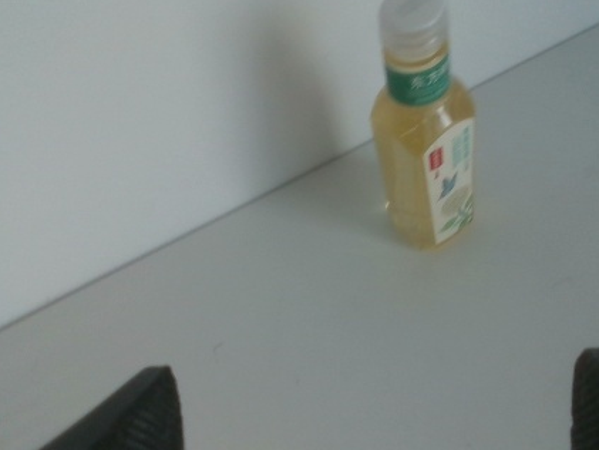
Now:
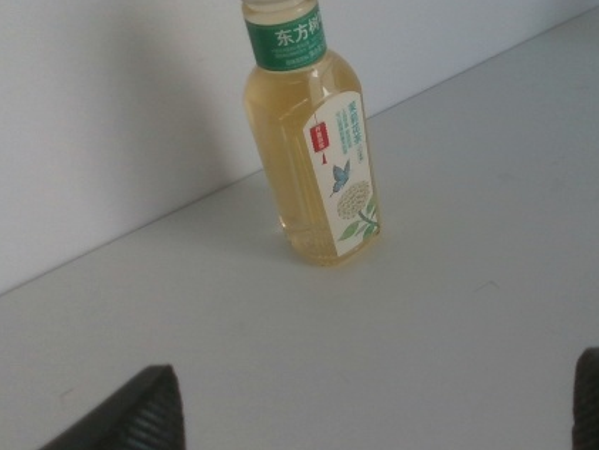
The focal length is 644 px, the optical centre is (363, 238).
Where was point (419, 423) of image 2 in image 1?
[503, 401]
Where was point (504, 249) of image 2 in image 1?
[586, 248]
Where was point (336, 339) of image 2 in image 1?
[435, 319]
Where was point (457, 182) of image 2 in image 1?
[547, 174]
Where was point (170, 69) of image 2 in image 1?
[299, 66]
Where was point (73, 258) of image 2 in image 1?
[207, 218]
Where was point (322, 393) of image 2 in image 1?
[423, 366]
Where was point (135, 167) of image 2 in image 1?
[263, 146]
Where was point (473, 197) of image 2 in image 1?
[561, 191]
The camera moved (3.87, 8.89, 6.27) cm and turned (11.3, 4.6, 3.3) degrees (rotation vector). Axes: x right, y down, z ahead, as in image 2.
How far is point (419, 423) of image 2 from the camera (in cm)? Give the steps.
Match in image 1: (503, 401)
Lens distortion: small
Corrected for the turn = (503, 401) rotated by (-11.3, -4.6, -3.3) degrees = (471, 534)
Shift in y = 534 - 423 = 111 px
Pixels from centre = 534 - 238 = 296 px
Depth = (focal length * move down - pixels from centre * move ahead) / shift = (644 * 8.89 - 296 * 6.27) / 111 = (5725.16 - 1855.92) / 111 = 3869.24 / 111 = 34.9 cm
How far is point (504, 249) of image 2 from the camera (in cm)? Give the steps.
Match in image 1: (586, 248)
Lens distortion: small
Corrected for the turn = (586, 248) rotated by (-11.3, -4.6, -3.3) degrees = (537, 364)
Shift in y = 364 - 249 = 115 px
Pixels from centre = 364 - 238 = 126 px
Depth = (focal length * move down - pixels from centre * move ahead) / shift = (644 * 8.89 - 126 * 6.27) / 115 = (5725.16 - 790.02) / 115 = 4935.14 / 115 = 42.9 cm
